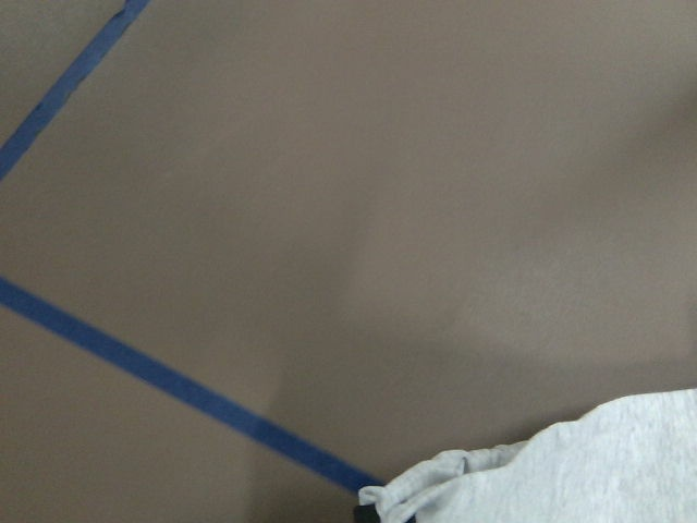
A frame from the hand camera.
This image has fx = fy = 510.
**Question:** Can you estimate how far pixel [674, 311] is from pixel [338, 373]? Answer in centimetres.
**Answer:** 19.4 centimetres

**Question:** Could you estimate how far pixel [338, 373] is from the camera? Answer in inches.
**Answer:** 9.3 inches

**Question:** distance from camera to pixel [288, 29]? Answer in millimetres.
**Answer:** 280 millimetres

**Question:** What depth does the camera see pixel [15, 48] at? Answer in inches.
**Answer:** 9.7 inches

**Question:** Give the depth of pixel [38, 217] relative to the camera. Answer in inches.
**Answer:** 9.0 inches

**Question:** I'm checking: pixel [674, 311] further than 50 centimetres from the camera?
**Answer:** no

